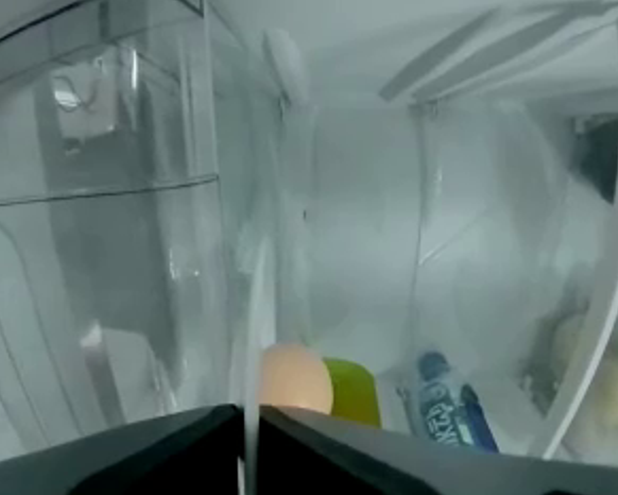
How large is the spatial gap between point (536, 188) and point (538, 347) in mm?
228

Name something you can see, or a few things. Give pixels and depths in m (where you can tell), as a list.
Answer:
- egg (296, 383): 0.135 m
- clear drawer (86, 217)

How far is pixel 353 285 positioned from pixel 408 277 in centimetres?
7.1

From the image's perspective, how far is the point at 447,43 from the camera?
0.163 metres

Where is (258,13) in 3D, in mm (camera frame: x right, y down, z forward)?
(-19, -104, 123)

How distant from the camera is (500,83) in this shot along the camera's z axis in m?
0.260

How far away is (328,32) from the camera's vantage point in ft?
0.502

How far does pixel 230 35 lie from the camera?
0.137m

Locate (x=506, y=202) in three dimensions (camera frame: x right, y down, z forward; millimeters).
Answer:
(247, -55, 378)

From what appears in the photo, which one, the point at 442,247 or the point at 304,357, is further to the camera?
the point at 442,247

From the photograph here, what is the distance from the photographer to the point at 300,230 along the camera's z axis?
389mm

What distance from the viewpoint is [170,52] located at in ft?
0.253

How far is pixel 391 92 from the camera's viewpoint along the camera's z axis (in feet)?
0.958

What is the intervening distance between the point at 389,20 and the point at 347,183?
0.241 m

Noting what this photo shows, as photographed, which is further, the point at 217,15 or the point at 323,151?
the point at 323,151

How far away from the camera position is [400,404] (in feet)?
1.362

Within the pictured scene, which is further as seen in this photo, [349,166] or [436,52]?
[349,166]

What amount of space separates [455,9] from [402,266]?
1.030 feet
